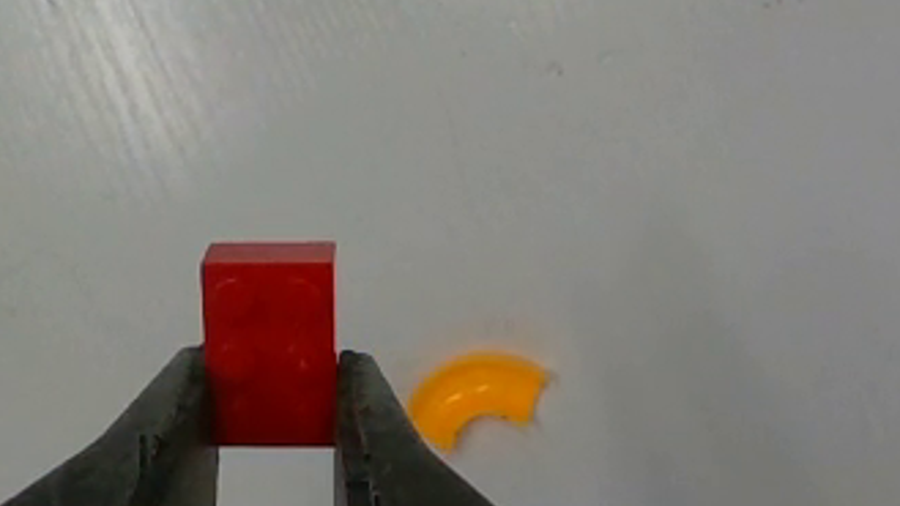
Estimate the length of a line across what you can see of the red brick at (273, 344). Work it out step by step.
True size ≈ 1.6 cm
Endpoints: (203, 344), (335, 344)
Apparent size = 335 - 203 = 132 px
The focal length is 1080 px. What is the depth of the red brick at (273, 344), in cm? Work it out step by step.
Distance = focal length × true size / apparent size = 1080 × 1.6 / 132 = 13.1 cm
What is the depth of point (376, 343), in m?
0.31
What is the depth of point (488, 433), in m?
0.30
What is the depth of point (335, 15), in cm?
29.8
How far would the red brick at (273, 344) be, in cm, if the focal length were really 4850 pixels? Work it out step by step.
Distance = focal length × true size / apparent size = 4850 × 1.6 / 132 = 58.8 cm
